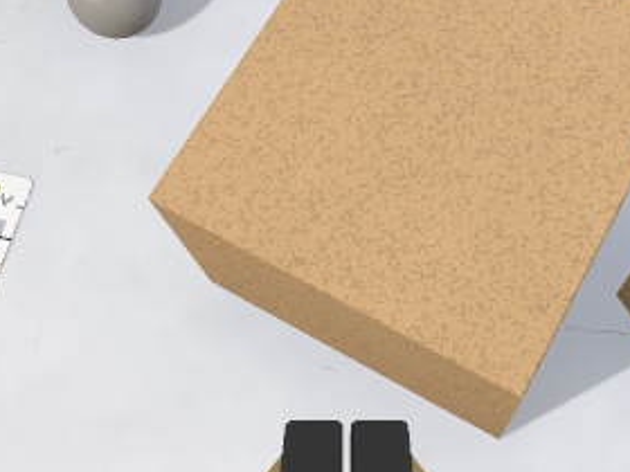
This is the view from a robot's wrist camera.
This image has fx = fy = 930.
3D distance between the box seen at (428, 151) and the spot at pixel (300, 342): 11.1 centimetres
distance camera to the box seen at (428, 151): 28.0 centimetres
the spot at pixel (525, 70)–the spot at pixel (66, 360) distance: 20.7 centimetres
